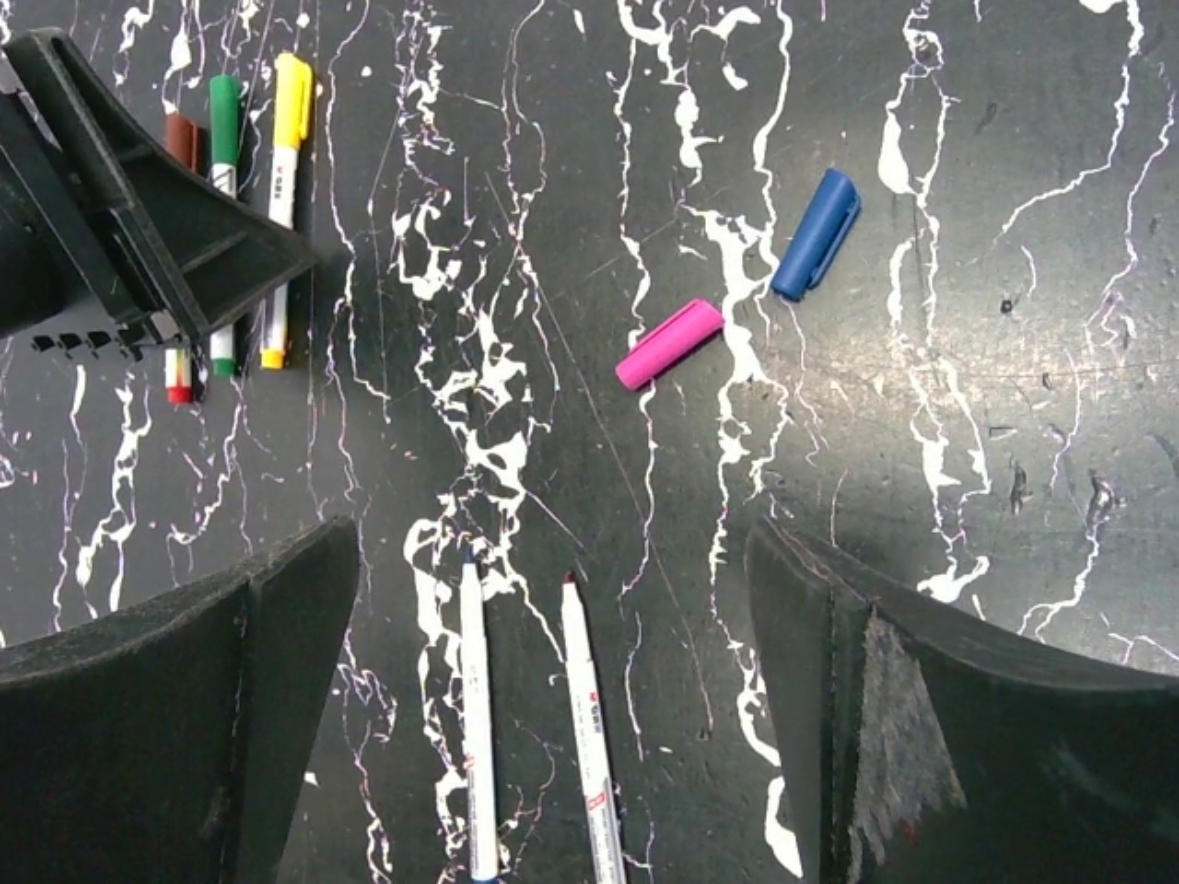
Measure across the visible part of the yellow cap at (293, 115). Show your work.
Actual size ≈ 3.9 cm
Edge pixels: (292, 146), (295, 58)
Size in pixels = sqrt((295 - 292)^2 + (146 - 58)^2) = 88 px
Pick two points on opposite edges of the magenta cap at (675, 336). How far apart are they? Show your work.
Actual size ≈ 4.1 cm
Edge pixels: (621, 378), (715, 307)
Size in pixels = sqrt((715 - 621)^2 + (378 - 307)^2) = 118 px
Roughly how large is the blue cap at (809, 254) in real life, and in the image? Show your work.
Actual size ≈ 4.1 cm
Edge pixels: (787, 297), (849, 179)
Size in pixels = sqrt((849 - 787)^2 + (297 - 179)^2) = 133 px
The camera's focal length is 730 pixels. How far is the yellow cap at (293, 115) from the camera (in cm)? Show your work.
Depth = focal length * actual size / size in pixels = 730 * 3.9 / 88 = 32.4 cm
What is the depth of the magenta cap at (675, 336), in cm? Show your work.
Depth = focal length * actual size / size in pixels = 730 * 4.1 / 118 = 25.4 cm
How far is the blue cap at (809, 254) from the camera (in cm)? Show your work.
Depth = focal length * actual size / size in pixels = 730 * 4.1 / 133 = 22.5 cm
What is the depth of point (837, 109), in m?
0.243
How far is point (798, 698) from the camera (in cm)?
11.6
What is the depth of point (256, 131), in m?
0.342
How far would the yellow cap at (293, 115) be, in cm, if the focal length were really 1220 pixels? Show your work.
Depth = focal length * actual size / size in pixels = 1220 * 3.9 / 88 = 54.1 cm
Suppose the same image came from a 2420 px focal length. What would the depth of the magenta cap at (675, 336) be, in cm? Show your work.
Depth = focal length * actual size / size in pixels = 2420 * 4.1 / 118 = 84.1 cm
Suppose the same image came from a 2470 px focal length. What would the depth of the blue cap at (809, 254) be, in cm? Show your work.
Depth = focal length * actual size / size in pixels = 2470 * 4.1 / 133 = 76.1 cm
